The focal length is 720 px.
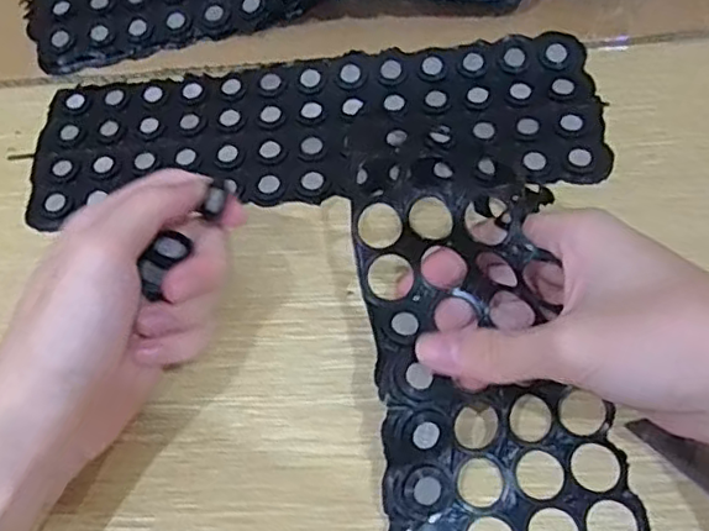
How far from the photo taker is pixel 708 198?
344 millimetres

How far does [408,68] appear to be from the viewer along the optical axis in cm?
39.8

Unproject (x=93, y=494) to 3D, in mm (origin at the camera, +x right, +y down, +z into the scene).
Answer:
(-109, 95, 299)

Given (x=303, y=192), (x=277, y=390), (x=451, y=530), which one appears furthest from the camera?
(x=303, y=192)

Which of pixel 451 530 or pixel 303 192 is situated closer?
pixel 451 530

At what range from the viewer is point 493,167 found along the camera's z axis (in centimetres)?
36.2

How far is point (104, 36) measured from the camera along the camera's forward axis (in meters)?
0.418

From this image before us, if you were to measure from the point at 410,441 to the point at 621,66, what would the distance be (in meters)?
0.241

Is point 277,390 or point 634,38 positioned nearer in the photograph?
point 277,390

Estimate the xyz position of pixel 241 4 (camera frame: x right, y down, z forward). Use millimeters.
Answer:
(-65, -150, 413)

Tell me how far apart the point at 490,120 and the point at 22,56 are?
0.276 metres

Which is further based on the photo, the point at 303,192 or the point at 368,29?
the point at 368,29

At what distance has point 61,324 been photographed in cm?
24.2

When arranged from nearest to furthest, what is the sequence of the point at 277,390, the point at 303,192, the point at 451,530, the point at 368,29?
the point at 451,530, the point at 277,390, the point at 303,192, the point at 368,29

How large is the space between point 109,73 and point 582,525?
0.341m

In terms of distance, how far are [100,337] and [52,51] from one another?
23.9 cm

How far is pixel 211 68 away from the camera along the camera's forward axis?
41.2cm

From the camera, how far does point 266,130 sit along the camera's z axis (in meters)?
0.388

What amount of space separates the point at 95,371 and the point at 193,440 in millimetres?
69

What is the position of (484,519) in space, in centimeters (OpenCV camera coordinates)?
(5.1, 9.9, 28.2)

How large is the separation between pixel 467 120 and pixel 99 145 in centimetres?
19.9

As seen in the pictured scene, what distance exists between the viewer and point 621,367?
236 millimetres

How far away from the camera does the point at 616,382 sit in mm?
237
